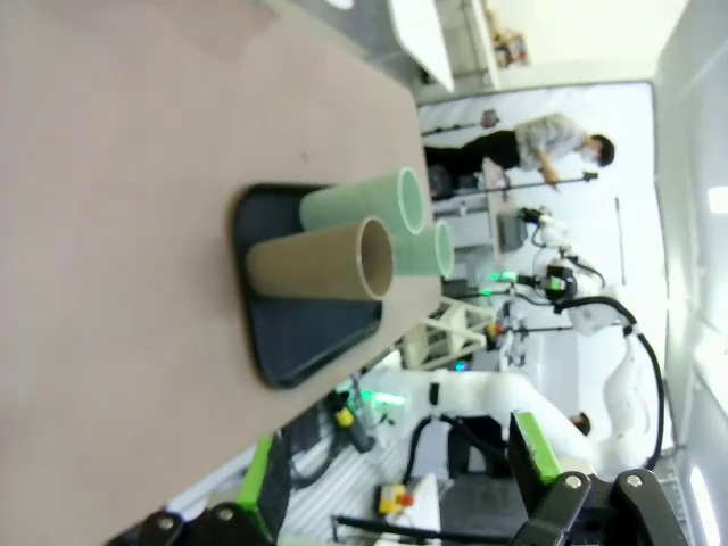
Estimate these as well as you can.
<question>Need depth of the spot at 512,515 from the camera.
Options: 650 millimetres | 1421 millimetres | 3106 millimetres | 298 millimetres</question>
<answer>3106 millimetres</answer>
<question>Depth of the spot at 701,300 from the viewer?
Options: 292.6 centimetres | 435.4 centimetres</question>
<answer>292.6 centimetres</answer>
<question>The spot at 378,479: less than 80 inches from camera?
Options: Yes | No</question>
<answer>Yes</answer>
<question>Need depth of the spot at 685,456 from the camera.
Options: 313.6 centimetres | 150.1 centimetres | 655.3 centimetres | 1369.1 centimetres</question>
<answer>313.6 centimetres</answer>
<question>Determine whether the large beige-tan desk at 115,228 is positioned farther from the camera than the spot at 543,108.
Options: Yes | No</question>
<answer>No</answer>
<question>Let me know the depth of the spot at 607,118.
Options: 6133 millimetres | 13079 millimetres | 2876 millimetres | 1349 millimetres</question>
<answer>2876 millimetres</answer>
